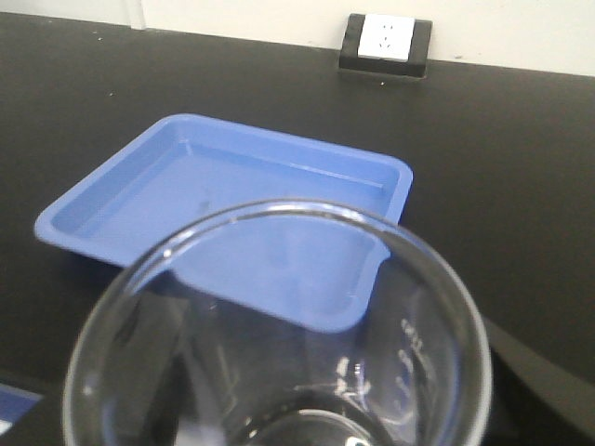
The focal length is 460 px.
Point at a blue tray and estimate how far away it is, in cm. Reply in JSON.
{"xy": [195, 166], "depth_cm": 57.5}
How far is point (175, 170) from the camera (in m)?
0.57
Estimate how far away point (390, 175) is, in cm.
52.8
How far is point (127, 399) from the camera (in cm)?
9.0
